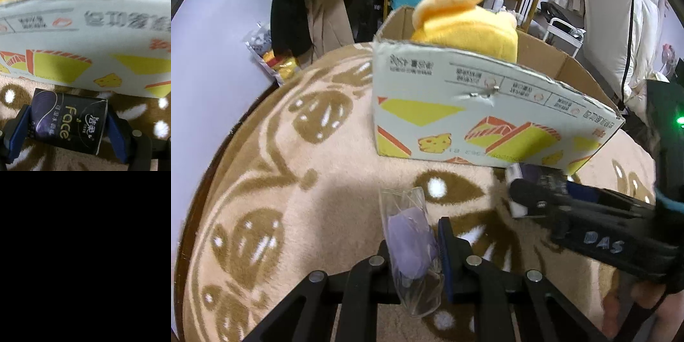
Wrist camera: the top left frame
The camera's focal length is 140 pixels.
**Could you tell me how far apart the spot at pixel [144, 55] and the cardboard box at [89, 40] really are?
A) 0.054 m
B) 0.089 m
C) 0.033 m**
C) 0.033 m

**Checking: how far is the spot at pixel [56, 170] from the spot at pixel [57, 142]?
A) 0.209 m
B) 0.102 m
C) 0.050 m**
C) 0.050 m

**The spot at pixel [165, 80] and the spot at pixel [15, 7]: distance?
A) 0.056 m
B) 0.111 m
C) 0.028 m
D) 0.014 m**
B) 0.111 m

